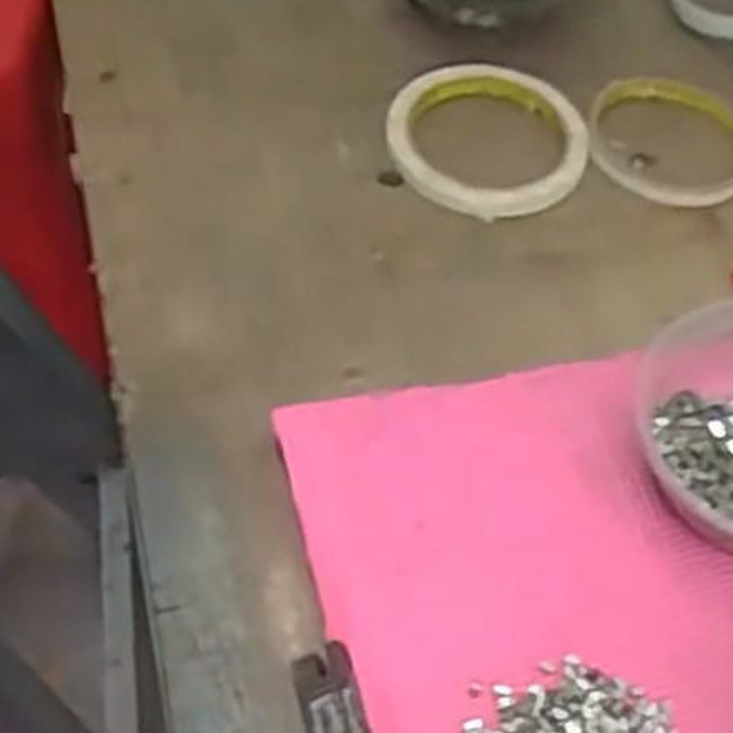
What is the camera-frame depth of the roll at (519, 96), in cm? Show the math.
Edge pixels: (386, 143), (589, 143)
Real size across the line of sight ≈ 10.0 cm
Size in the image = 589 - 386 = 203 px
Focal length ≈ 1210 px
Depth = focal length * real size / size in the image = 1210 * 10.0 / 203 = 59.6 cm
